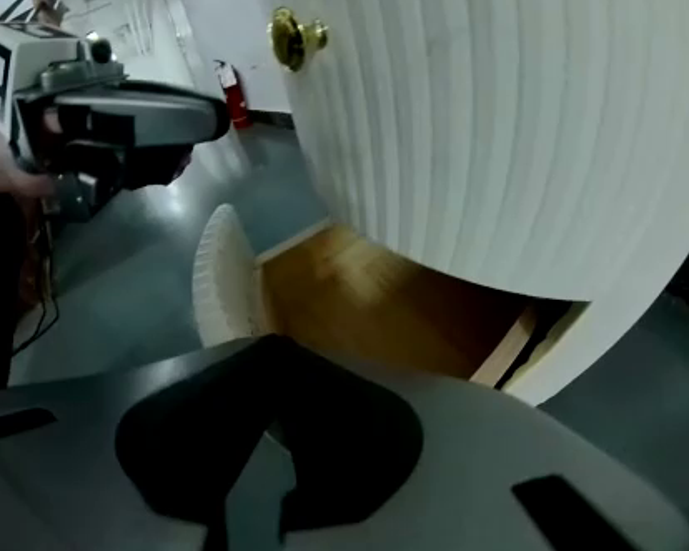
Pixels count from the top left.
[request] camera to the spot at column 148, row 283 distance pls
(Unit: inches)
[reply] approximately 20.2 inches
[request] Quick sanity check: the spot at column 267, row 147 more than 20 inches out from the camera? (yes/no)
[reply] yes
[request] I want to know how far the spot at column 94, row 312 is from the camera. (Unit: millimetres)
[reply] approximately 447 millimetres
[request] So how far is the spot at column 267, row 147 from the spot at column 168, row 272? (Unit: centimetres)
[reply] approximately 79.8 centimetres
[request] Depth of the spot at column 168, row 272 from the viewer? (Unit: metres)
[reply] approximately 0.536 metres
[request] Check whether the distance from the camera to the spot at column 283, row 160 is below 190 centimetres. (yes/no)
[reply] yes
